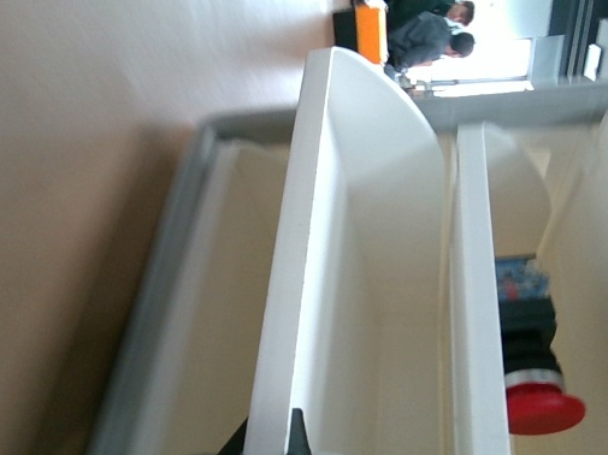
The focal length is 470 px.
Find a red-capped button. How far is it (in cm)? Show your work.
Location: (542, 409)
Endpoints: (546, 383), (546, 433)
Size in the image = 433 - 383 = 50 px
Actual size ≈ 2.1 cm
Depth = focal length × actual size / size in the image = 470 × 2.1 / 50 = 19.7 cm
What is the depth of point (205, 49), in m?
0.282
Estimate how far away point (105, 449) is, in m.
0.183
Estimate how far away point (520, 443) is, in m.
0.264
